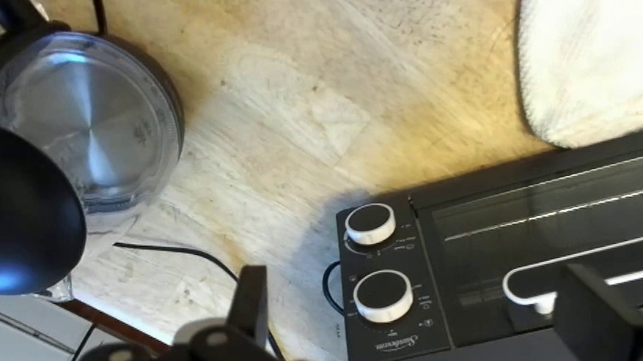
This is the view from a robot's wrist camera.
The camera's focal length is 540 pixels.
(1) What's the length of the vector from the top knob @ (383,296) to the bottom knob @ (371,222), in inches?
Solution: I get 3.4 inches.
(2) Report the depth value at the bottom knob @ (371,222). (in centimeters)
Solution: Close to 47.6 centimeters.
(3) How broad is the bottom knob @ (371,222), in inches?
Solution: Roughly 1.8 inches.
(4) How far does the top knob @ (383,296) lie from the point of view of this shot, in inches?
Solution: Maybe 16.1 inches.
